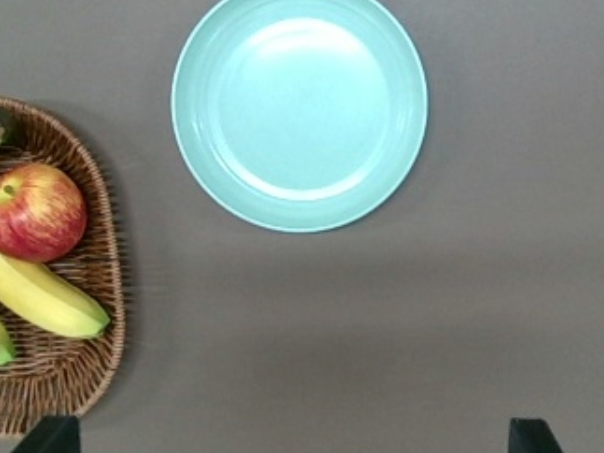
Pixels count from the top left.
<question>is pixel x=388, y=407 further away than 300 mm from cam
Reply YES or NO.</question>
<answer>YES</answer>
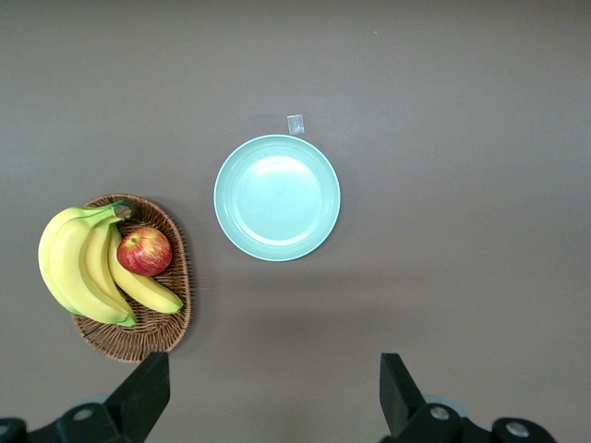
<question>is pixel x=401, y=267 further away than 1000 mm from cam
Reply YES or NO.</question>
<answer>NO</answer>
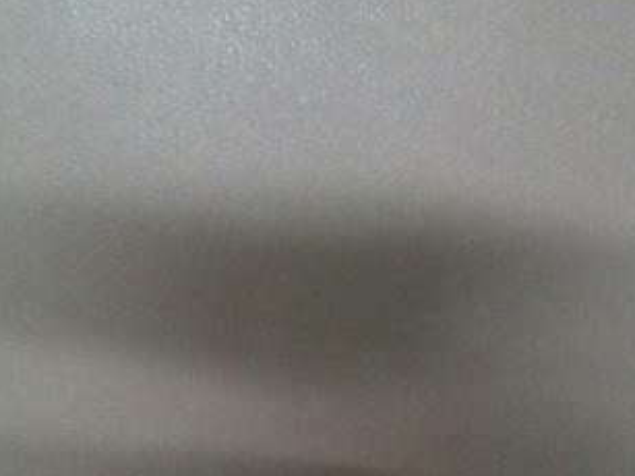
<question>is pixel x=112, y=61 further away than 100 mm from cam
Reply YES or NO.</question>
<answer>YES</answer>
